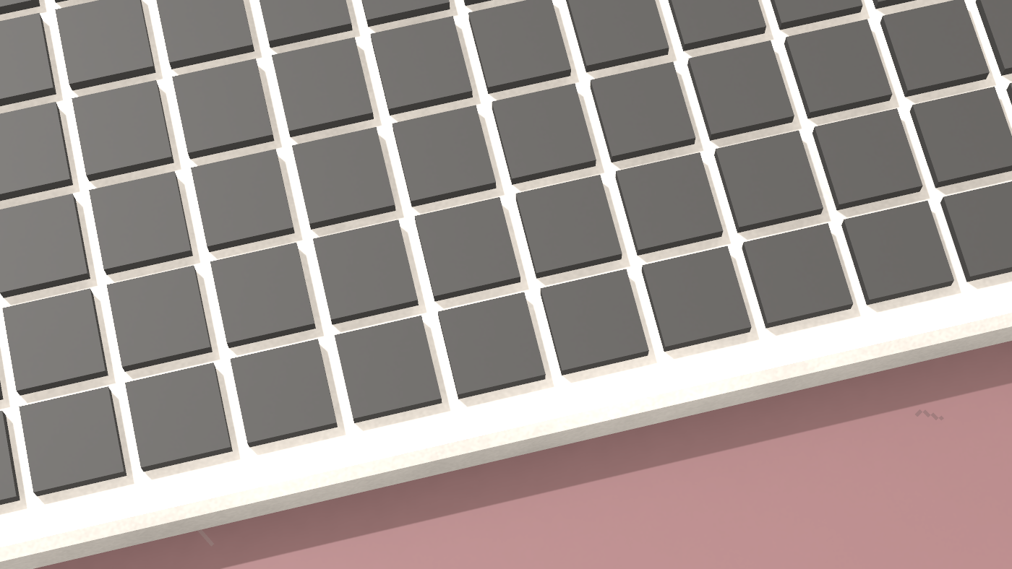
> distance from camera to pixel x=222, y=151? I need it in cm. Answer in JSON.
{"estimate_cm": 38.9}
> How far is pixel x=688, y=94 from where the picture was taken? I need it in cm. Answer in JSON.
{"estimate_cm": 39.3}
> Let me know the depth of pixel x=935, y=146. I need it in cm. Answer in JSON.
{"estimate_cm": 38.6}
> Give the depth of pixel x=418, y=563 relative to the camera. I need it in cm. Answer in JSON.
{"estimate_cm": 37.7}
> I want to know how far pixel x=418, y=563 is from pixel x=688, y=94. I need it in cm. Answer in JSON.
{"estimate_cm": 10.1}
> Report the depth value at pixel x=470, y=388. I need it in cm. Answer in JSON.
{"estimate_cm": 37.1}
